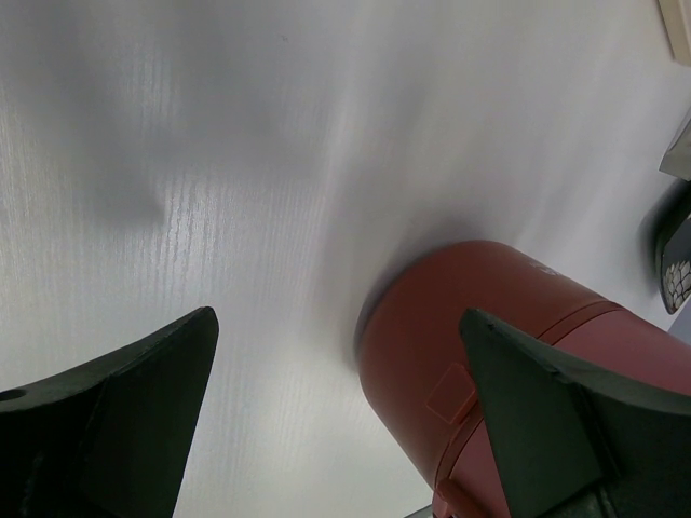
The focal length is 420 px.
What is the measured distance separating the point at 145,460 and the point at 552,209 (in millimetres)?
307

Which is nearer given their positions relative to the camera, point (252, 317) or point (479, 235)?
point (252, 317)

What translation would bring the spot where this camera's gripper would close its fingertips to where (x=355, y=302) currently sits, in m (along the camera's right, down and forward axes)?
(0.007, 0.004, 0.101)

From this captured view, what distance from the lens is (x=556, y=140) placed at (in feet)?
0.90

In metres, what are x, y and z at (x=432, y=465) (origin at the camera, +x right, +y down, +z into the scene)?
(0.040, 0.094, 0.194)

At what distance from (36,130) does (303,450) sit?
250 mm

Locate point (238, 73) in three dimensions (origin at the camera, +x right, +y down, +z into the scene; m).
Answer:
(-0.041, -0.071, 0.157)

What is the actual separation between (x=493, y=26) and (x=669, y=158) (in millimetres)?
263

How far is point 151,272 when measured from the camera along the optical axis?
0.581ft

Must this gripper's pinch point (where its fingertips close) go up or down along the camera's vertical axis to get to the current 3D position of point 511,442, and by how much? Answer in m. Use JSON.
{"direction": "down", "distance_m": 0.027}

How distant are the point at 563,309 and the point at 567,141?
0.15m

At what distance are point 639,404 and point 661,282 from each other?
19.13 inches

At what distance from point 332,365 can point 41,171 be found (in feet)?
0.61

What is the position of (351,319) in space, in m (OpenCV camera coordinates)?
(0.003, 0.035, 0.256)

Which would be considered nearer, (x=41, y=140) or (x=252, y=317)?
(x=41, y=140)

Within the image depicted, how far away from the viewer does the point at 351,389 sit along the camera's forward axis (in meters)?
0.29

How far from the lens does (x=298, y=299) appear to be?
0.23 m

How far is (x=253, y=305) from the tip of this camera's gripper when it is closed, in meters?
0.08

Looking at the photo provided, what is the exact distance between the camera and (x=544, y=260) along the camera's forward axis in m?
0.34

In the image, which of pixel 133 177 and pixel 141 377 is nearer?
pixel 141 377

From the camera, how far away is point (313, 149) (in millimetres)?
188

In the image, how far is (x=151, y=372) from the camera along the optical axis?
0.10 m

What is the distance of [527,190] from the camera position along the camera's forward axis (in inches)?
11.21

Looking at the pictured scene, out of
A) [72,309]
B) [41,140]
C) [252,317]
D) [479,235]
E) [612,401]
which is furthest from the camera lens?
[479,235]

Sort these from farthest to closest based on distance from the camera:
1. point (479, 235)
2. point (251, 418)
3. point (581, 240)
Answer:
point (581, 240), point (479, 235), point (251, 418)

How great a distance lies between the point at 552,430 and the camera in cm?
8.7

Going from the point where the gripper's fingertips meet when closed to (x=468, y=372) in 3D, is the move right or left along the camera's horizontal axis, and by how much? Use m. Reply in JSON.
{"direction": "right", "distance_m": 0.055}
